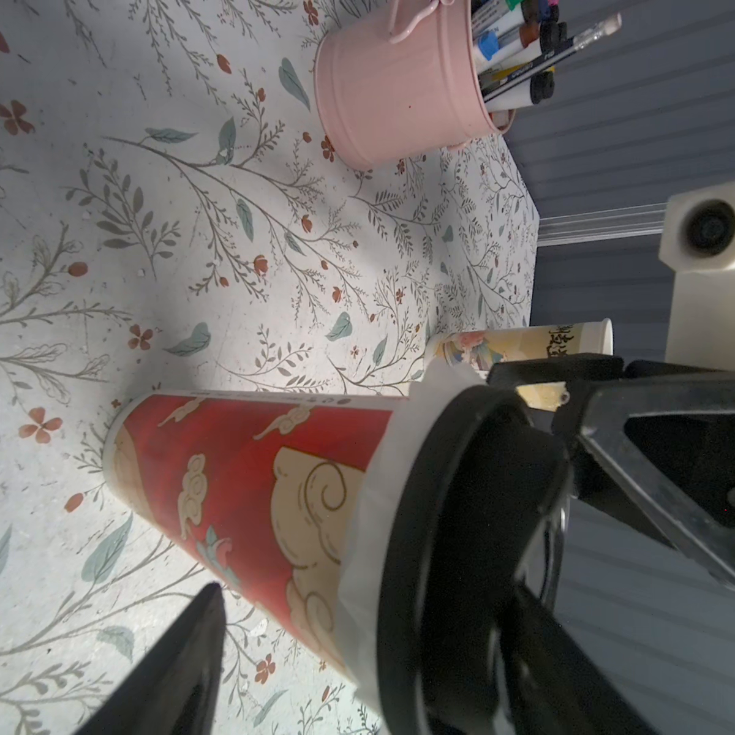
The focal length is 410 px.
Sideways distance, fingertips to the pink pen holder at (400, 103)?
Right by 2.9 centimeters
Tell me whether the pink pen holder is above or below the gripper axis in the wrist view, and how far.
Up by 11.1 centimeters
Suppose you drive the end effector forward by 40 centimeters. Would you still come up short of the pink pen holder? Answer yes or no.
No
